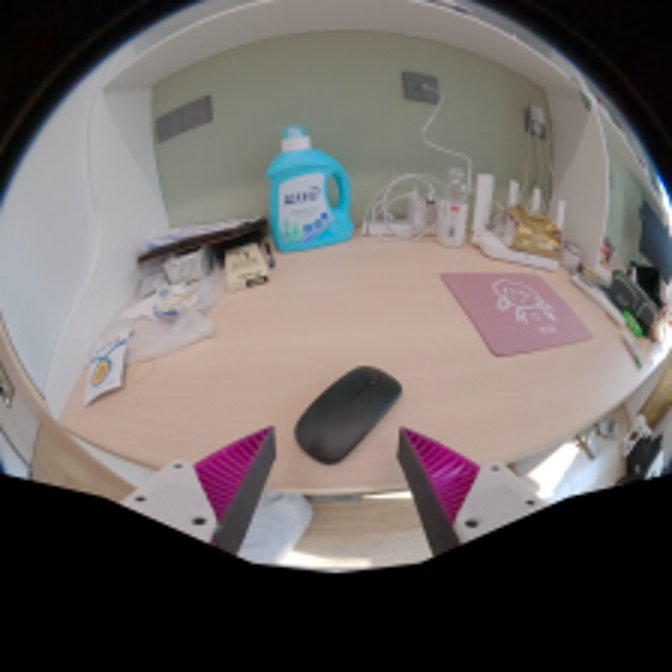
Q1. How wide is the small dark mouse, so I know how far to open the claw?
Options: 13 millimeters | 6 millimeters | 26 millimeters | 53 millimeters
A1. 53 millimeters

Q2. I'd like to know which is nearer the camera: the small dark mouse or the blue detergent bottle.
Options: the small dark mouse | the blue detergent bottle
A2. the small dark mouse

